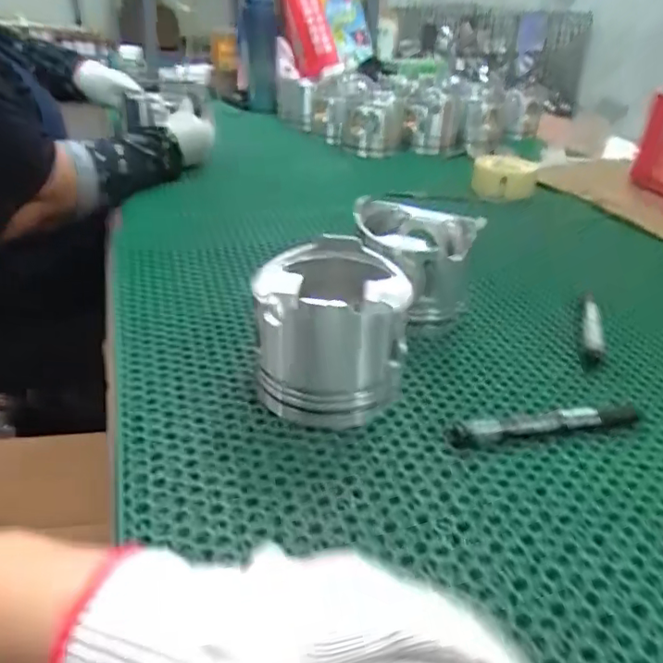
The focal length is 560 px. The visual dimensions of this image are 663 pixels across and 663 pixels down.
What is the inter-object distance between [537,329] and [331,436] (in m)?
0.241

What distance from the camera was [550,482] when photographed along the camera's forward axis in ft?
1.176

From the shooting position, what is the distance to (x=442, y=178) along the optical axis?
1073mm

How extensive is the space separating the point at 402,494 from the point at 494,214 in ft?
1.774

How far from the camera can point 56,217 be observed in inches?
26.85

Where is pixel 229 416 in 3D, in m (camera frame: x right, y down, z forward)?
(-0.073, 0.060, 0.398)

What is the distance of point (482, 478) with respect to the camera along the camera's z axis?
0.357m

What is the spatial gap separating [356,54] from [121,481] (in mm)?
1340

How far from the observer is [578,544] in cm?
31.8

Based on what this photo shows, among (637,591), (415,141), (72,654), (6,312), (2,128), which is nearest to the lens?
(72,654)

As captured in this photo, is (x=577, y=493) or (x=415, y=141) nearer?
(x=577, y=493)

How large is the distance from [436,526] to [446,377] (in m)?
0.149

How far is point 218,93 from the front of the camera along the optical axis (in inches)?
53.53

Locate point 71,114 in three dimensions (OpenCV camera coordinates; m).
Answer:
(-0.442, -0.370, 0.951)

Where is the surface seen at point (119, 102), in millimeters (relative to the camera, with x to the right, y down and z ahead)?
(-328, -356, 867)

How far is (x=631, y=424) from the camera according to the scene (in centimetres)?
41.0

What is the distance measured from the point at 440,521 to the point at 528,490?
67 millimetres

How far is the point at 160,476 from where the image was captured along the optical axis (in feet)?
1.137

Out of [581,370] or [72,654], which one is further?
[581,370]

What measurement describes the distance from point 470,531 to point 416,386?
135 millimetres

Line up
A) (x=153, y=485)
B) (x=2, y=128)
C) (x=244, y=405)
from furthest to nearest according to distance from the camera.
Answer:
(x=2, y=128) → (x=244, y=405) → (x=153, y=485)

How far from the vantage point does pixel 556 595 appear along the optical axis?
0.290m

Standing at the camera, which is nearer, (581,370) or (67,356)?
(581,370)
